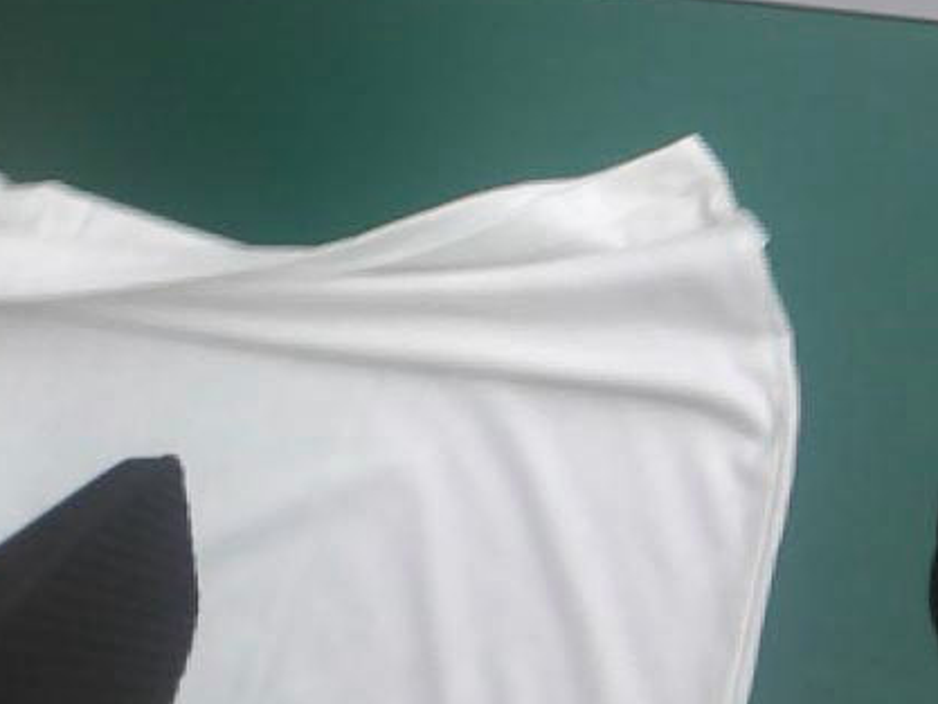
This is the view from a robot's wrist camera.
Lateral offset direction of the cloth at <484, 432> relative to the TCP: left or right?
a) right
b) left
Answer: b
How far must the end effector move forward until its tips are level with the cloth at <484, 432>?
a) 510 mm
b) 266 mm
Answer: b
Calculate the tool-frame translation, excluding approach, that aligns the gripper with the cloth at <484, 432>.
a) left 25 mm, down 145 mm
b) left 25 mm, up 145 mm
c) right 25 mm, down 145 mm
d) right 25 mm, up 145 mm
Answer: a
